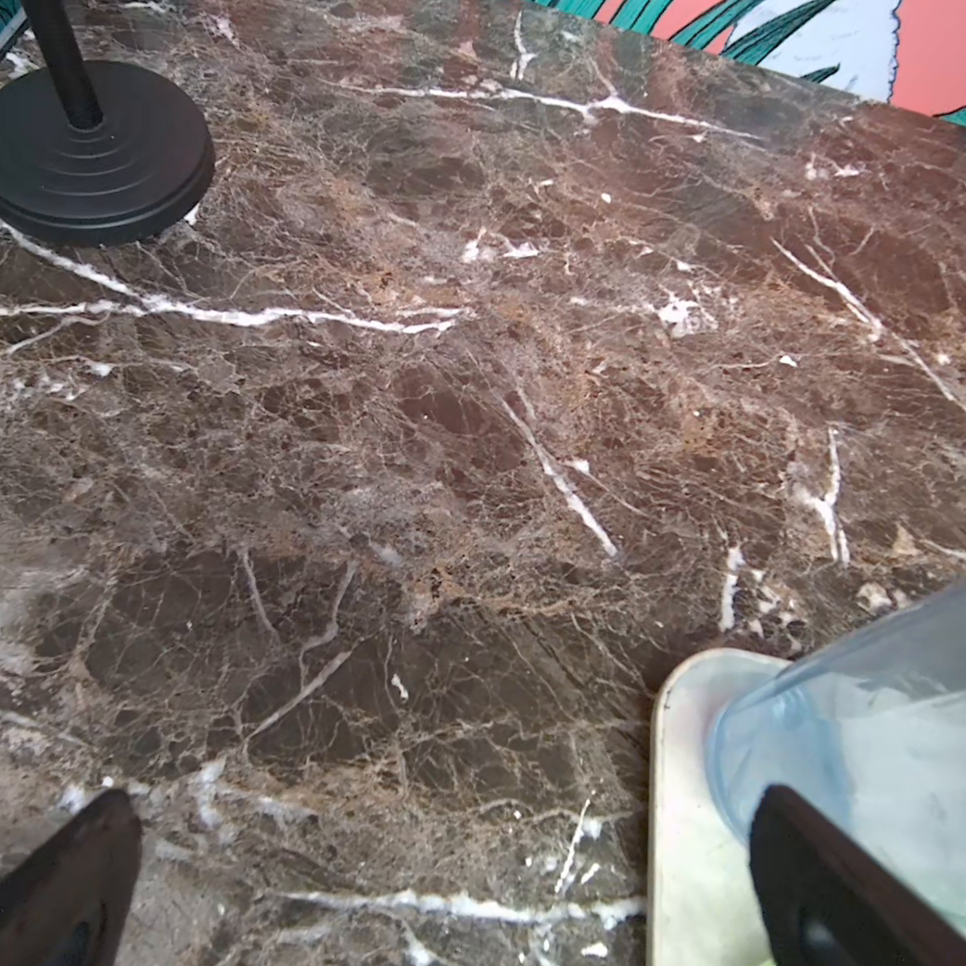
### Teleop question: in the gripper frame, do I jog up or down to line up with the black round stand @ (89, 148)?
up

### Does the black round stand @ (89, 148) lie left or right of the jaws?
left

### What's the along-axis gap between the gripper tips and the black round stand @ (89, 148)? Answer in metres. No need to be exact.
0.28 metres

